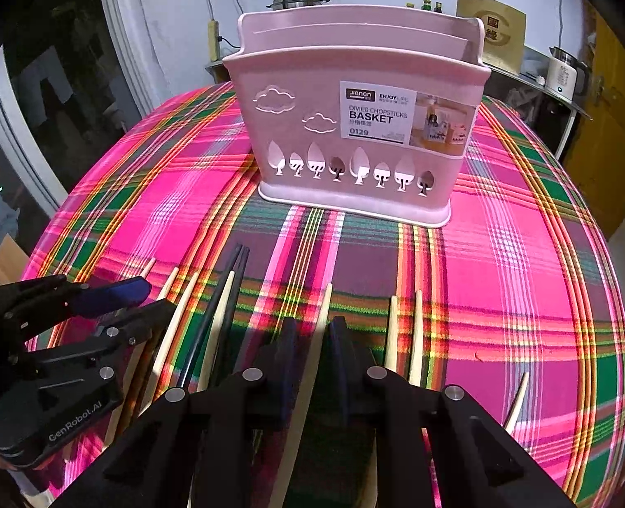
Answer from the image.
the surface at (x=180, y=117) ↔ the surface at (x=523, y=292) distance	51 centimeters
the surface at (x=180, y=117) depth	36 centimeters
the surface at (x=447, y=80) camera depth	8 centimeters
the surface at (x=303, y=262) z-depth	15 centimeters
